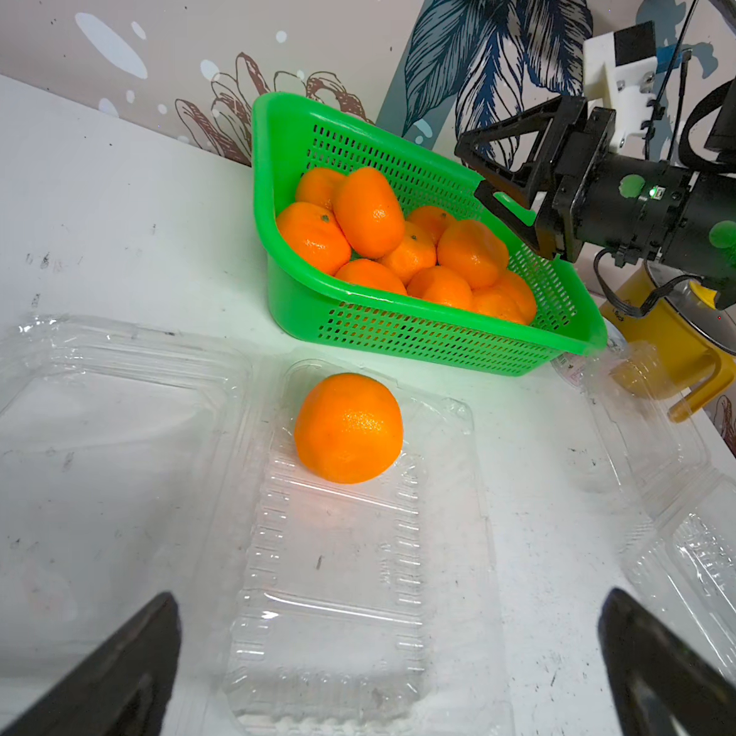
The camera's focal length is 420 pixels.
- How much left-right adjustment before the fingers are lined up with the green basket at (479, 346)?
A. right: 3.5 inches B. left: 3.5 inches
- A
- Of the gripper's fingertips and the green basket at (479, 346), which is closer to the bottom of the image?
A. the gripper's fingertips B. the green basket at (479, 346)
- A
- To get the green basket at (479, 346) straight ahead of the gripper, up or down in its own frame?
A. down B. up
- A
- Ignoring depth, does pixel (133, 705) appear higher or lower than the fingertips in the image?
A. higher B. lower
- B
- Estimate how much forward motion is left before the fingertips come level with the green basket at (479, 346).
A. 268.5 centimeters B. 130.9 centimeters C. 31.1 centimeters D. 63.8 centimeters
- C
